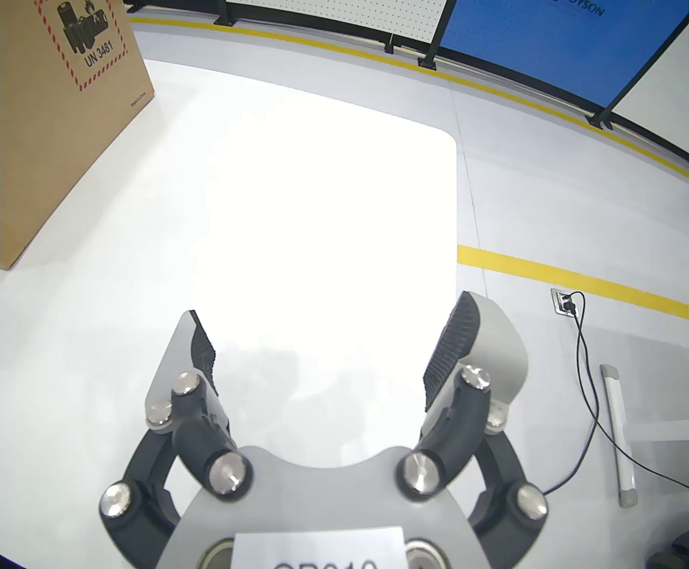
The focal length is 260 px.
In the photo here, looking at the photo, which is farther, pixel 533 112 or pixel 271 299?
pixel 533 112

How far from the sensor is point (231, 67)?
147.2 cm

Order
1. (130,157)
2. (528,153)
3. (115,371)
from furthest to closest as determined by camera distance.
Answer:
(528,153)
(130,157)
(115,371)

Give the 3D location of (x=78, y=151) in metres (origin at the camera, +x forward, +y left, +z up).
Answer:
(0.274, 0.287, 0.153)

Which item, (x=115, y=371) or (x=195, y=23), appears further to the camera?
(x=195, y=23)

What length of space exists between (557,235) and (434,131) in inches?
49.74

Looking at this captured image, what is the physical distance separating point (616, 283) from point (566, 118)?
1.450 metres

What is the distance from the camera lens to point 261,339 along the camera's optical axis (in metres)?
0.241

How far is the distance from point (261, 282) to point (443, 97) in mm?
2021

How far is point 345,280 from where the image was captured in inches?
10.78

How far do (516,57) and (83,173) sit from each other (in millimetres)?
2608

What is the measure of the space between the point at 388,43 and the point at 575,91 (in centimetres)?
148.3

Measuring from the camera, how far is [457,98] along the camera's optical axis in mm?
1663

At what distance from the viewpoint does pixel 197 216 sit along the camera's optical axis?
0.288m

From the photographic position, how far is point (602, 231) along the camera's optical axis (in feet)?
4.312

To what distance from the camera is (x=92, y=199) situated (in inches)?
10.92

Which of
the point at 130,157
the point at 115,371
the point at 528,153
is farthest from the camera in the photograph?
the point at 528,153

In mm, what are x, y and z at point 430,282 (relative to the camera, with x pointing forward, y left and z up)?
(283, -104, 3)

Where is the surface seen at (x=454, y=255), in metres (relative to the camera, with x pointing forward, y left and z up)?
(0.301, -0.139, 0.035)

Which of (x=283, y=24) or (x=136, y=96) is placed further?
(x=283, y=24)

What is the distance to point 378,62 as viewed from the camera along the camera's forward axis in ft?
5.641

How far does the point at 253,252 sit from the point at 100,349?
0.156 meters

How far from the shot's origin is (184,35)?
5.178 feet
